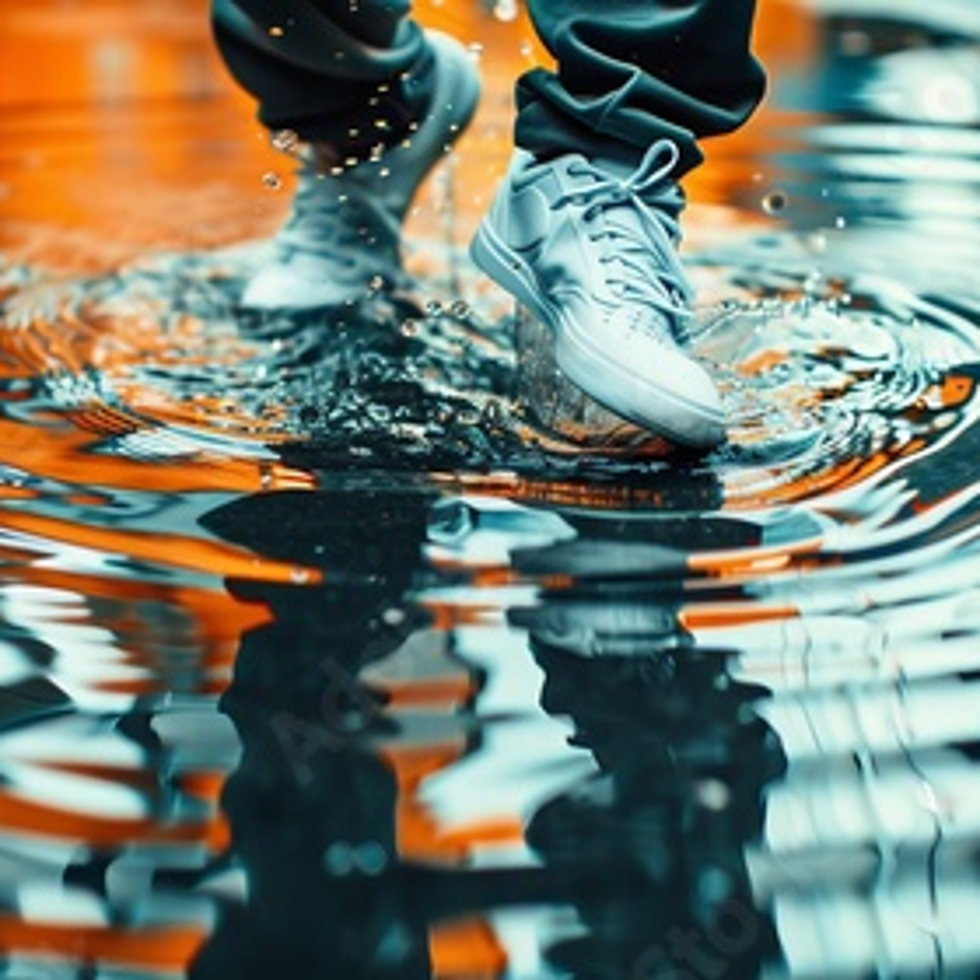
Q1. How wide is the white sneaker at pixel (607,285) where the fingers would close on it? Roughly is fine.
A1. The white sneaker at pixel (607,285): about 0.1 meters.

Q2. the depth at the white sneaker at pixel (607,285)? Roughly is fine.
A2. That's 1.9 meters.

